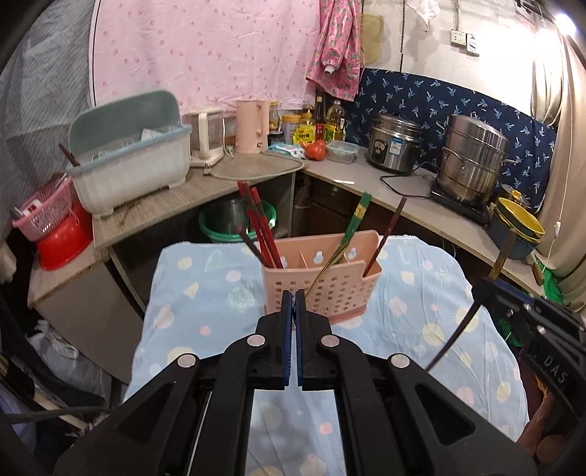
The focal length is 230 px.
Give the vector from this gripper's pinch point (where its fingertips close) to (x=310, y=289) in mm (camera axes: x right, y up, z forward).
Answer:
(24, -35, 170)

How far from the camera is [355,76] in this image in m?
1.003

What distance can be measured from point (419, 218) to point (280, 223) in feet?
2.111

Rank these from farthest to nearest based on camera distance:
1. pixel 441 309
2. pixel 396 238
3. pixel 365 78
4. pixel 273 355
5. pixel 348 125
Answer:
pixel 348 125, pixel 365 78, pixel 396 238, pixel 441 309, pixel 273 355

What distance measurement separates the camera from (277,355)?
74 millimetres

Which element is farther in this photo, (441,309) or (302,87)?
(302,87)

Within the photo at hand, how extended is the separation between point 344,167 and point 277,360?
96.8 centimetres

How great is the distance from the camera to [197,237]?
0.939 meters

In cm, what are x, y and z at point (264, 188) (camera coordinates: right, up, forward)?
(-13.7, 23.1, 103.4)

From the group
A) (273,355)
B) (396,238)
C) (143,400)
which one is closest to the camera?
(143,400)

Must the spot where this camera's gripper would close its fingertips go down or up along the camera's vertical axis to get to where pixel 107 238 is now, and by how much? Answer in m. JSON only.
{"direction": "up", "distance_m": 0.033}

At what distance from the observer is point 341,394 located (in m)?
0.054

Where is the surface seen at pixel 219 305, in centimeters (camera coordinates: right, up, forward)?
(-13.5, -12.4, 38.5)

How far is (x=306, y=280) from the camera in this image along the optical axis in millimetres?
290

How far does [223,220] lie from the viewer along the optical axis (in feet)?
2.920

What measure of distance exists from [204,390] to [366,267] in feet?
1.137

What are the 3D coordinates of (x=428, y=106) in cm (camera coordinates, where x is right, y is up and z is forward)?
(69.4, 67.6, 86.3)

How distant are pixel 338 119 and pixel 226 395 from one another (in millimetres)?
1238

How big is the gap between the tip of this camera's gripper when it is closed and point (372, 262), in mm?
259

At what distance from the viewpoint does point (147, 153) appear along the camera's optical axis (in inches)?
19.22

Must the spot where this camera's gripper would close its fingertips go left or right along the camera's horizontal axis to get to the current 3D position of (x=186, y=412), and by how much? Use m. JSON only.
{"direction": "left", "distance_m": 0.031}

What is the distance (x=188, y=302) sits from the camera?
37.4 cm

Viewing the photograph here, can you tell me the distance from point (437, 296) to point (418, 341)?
0.436 ft

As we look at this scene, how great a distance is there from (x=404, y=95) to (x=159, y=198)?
1.227 meters

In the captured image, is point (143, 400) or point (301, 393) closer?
point (143, 400)

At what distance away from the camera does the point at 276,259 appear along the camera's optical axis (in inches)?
12.50
